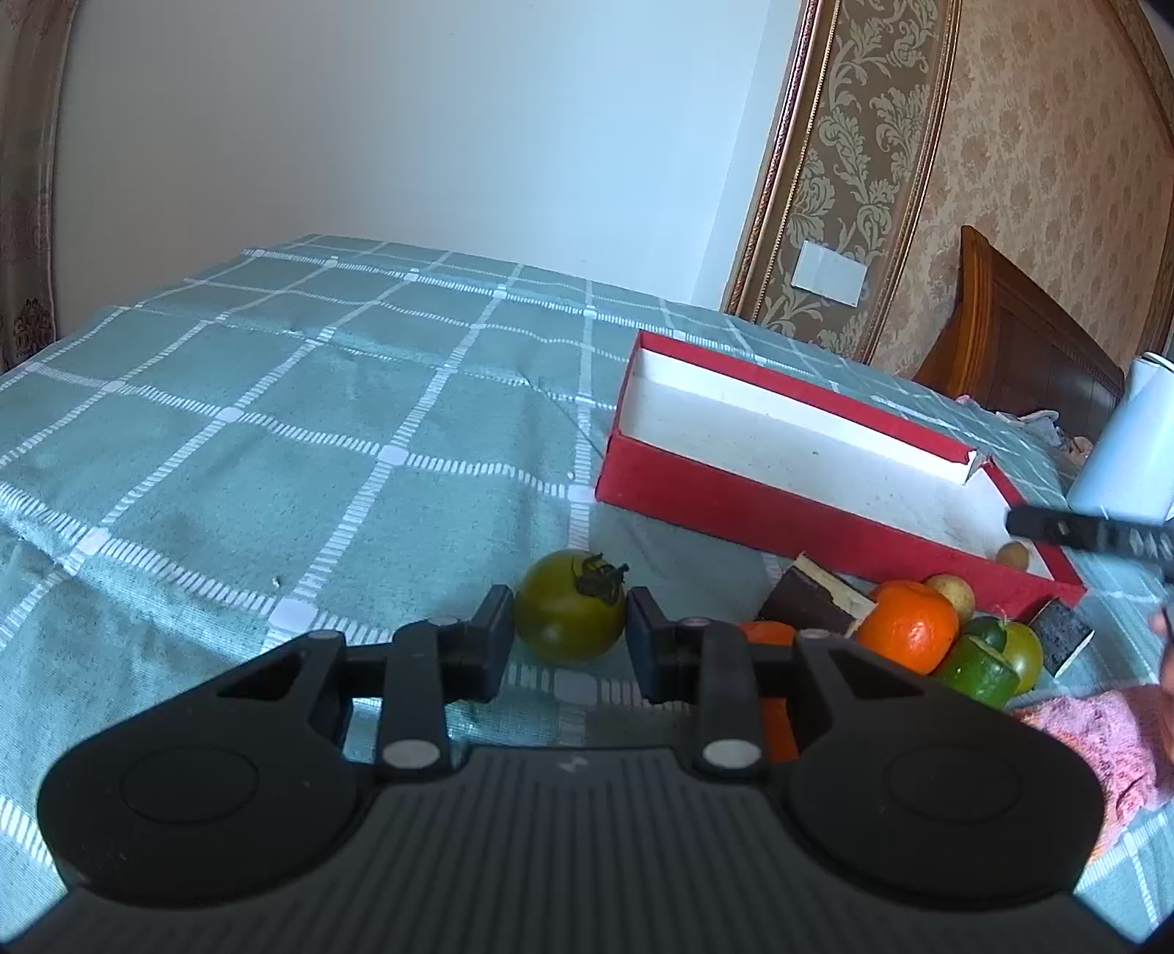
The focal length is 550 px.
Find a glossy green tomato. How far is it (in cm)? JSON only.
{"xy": [569, 601], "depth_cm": 13.8}
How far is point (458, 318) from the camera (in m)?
0.421
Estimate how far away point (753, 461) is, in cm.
31.3
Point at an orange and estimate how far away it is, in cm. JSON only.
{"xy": [910, 627], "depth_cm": 16.5}
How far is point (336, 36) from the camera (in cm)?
57.8
